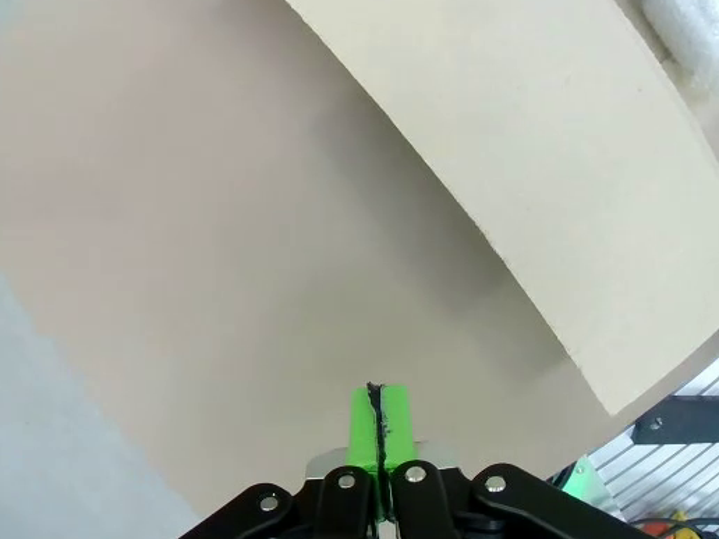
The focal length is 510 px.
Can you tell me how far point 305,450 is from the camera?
1.270 ft

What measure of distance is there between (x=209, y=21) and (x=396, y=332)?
260mm

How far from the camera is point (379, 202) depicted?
0.337 meters

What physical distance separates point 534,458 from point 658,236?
0.743 ft

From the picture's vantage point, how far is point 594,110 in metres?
0.212

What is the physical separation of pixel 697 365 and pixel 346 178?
0.318 meters

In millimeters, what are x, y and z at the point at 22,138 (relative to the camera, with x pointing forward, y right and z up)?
(347, -281, 111)

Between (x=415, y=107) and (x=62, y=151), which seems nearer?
(x=415, y=107)

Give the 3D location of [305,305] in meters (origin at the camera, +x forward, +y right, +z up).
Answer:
(0.359, -0.038, -0.026)

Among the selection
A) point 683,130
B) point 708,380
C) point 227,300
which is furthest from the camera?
point 708,380

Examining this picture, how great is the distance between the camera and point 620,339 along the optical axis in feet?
0.776

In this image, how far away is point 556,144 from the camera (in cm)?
21.7

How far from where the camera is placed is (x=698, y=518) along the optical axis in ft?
1.618

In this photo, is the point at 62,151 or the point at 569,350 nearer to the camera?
the point at 569,350

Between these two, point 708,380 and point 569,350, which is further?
point 708,380

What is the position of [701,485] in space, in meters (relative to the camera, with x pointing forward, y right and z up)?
(0.526, 0.467, -0.290)

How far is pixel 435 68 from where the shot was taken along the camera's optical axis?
213 millimetres

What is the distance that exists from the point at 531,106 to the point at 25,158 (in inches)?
15.11

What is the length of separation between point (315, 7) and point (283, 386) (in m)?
0.270

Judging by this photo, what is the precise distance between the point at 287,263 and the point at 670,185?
0.250 meters

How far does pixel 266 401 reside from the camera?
1.246 ft

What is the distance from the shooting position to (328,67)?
0.319m

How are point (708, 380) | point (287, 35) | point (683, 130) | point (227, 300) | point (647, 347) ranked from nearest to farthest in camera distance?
point (683, 130) → point (647, 347) → point (287, 35) → point (227, 300) → point (708, 380)
